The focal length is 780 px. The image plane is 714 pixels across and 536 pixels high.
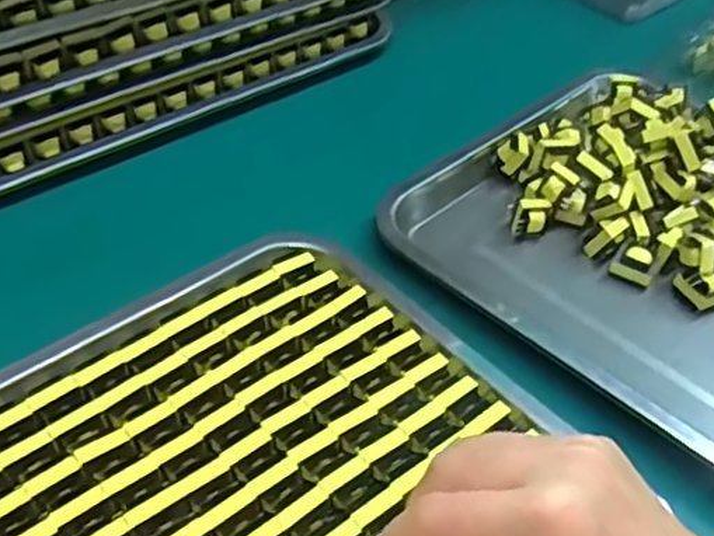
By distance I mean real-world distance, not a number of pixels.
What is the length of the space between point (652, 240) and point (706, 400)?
11.0cm

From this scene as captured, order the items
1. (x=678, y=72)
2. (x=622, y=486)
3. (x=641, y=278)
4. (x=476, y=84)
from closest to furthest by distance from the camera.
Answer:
(x=622, y=486) → (x=641, y=278) → (x=678, y=72) → (x=476, y=84)

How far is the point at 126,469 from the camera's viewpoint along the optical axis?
34.7cm

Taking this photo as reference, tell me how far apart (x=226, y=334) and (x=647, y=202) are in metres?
0.273

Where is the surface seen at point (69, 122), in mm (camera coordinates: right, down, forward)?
(-193, -95, 533)

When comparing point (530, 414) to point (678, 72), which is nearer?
point (530, 414)

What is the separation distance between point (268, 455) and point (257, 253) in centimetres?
14.2

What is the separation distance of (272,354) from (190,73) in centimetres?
26.2

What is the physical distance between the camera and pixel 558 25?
0.775 metres

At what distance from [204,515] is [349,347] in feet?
0.392

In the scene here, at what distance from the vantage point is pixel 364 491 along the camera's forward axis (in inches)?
13.64

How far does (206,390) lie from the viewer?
0.383 m

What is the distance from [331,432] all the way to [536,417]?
102 mm

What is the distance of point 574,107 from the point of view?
604mm

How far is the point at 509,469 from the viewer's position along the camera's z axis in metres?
0.237

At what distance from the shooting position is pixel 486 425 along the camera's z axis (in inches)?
14.70

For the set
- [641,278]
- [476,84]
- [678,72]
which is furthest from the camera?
[476,84]

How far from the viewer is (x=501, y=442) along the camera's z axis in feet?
0.821

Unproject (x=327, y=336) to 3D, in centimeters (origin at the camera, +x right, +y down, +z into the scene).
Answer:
(-1.6, 3.8, 41.8)

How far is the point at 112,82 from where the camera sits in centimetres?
54.5

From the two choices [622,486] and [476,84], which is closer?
[622,486]

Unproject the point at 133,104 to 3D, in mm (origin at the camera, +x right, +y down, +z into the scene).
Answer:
(-156, -111, 556)
